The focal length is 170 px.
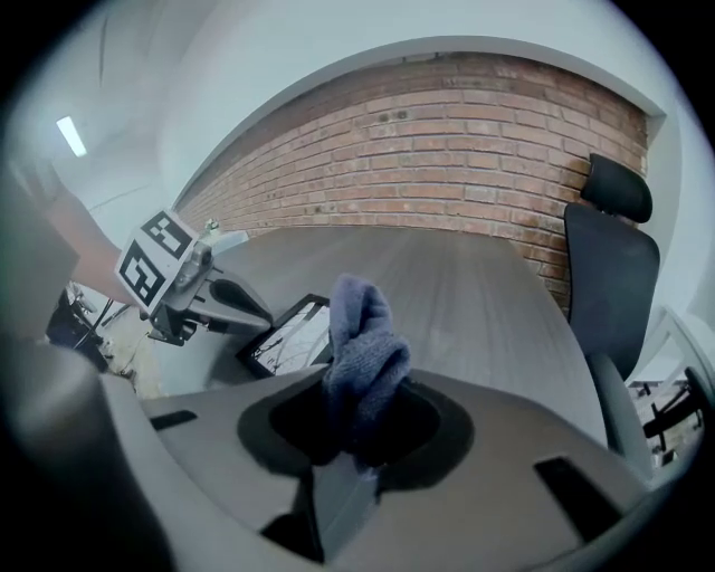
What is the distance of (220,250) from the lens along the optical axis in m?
1.070

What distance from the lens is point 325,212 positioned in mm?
821

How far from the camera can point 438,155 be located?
1.572 ft

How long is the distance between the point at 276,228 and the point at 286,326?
102.8cm

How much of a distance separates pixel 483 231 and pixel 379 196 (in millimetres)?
435

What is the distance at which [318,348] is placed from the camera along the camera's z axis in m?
0.194

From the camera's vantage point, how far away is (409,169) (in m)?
0.551

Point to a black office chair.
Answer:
(609, 268)

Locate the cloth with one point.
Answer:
[363, 342]

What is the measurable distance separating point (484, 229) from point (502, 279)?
352 millimetres

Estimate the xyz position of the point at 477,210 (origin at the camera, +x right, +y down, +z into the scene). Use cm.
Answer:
(43.9, -26.3, 50.5)

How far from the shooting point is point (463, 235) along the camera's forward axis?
0.537 meters

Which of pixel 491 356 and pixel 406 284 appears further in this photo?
pixel 406 284

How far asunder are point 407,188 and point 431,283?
18.50 inches

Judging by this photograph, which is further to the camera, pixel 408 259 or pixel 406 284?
pixel 408 259

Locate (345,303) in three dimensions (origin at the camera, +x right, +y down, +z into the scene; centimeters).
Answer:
(-0.7, 1.3, 11.0)

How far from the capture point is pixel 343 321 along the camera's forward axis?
103 millimetres

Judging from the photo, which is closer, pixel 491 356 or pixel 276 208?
pixel 491 356

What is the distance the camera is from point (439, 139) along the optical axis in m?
0.446
